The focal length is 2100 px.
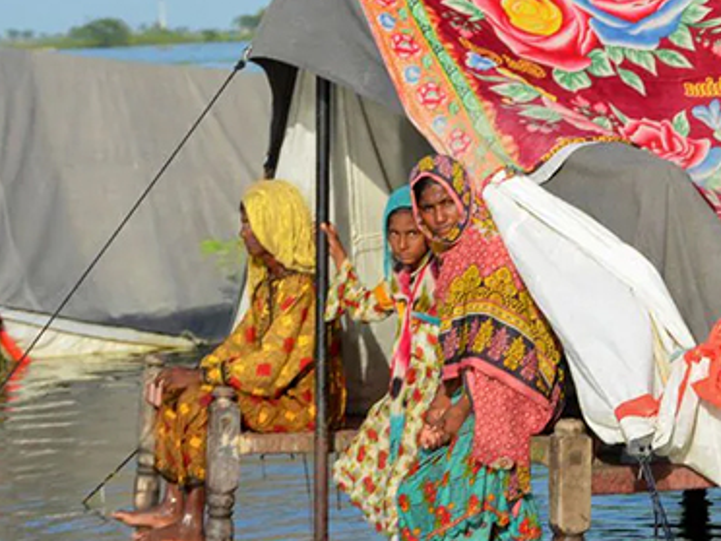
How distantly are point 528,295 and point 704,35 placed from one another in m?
1.28

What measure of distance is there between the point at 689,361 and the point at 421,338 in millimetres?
1032

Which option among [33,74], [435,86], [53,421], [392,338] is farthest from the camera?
[33,74]

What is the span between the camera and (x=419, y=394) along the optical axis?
679 cm

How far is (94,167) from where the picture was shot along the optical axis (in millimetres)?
16736

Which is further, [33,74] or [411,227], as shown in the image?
[33,74]

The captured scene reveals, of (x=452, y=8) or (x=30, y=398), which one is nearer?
(x=452, y=8)

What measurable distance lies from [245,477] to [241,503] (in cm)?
73

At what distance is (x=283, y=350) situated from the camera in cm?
721

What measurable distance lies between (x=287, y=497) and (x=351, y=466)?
2352mm

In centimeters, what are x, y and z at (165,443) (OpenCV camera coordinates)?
(-69, 61, 749)

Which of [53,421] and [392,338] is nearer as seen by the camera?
[392,338]

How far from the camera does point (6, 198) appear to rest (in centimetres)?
1602

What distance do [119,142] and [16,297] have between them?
2.31m

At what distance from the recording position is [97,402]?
1299cm

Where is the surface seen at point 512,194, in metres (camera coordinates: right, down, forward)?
(0.46, -0.23, 6.40)

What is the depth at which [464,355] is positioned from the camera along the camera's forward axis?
21.1 feet

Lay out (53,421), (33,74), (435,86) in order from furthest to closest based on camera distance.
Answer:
(33,74) > (53,421) > (435,86)

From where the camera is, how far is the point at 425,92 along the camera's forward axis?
6598 mm

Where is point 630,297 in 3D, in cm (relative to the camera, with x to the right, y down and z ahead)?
(80, 8, 617)

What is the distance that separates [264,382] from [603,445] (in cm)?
117

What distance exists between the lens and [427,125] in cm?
655

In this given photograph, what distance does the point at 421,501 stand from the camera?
6.55 meters
